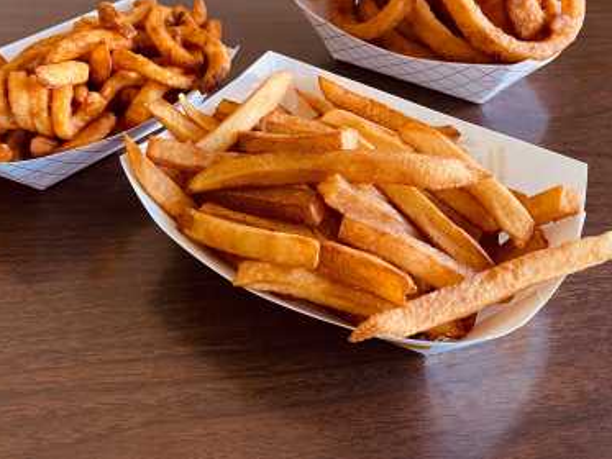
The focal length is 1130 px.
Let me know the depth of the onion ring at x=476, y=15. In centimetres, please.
47.1 centimetres from the camera.
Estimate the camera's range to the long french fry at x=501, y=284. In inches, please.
Maybe 13.6 inches.
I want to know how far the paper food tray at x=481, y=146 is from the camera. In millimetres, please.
Its depth is about 428 millimetres.
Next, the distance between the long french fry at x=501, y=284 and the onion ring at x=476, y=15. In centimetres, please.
Roughly 16.0 centimetres in a straight line.
